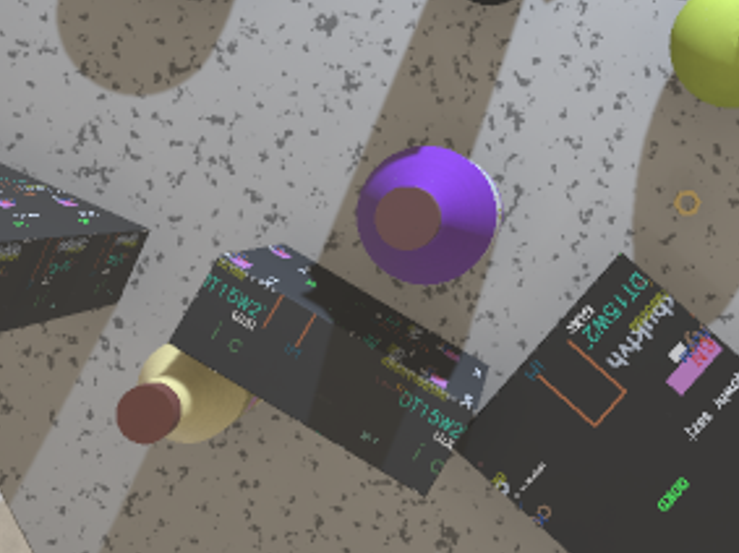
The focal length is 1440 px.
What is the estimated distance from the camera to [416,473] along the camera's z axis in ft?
2.561

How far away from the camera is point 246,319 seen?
78.7 cm

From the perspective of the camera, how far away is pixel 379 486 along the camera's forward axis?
985 mm

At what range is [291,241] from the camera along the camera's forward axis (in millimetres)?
983

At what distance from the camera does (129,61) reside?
990 mm

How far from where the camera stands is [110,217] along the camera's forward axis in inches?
38.08
